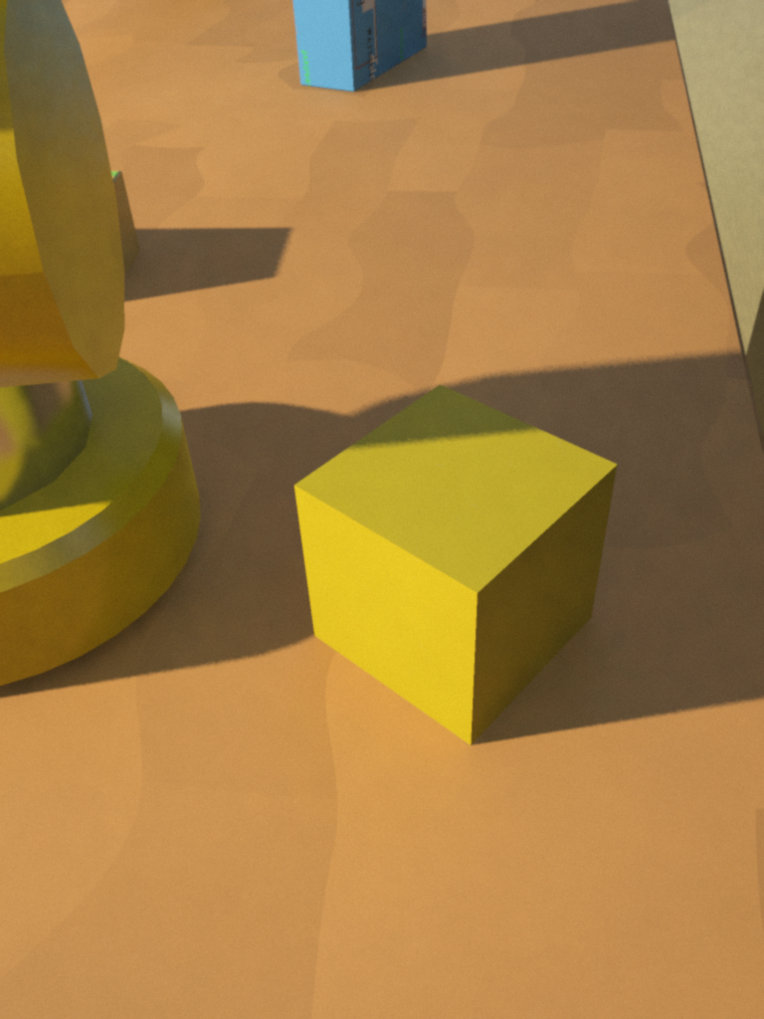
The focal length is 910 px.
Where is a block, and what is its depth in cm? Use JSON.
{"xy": [455, 553], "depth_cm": 16.8}
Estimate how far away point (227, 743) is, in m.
0.195
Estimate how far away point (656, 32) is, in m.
0.586
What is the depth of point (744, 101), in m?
2.687
